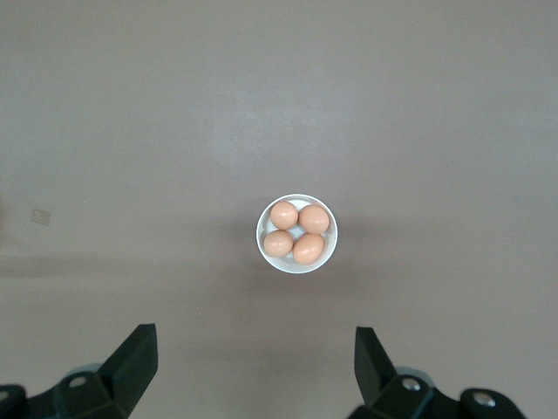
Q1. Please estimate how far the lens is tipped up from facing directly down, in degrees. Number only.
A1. 7

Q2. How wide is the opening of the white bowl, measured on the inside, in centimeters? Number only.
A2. 11

